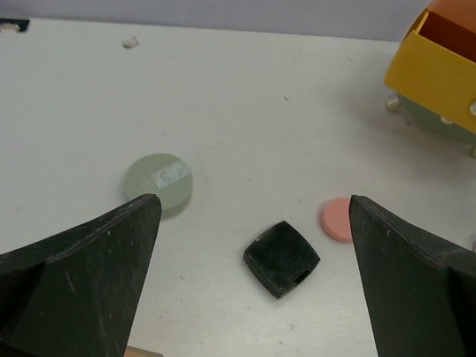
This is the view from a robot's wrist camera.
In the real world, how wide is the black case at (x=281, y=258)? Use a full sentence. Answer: The black case at (x=281, y=258) is roughly 6.7 cm across.
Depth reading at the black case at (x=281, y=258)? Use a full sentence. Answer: The camera sees the black case at (x=281, y=258) at a depth of 37.7 cm.
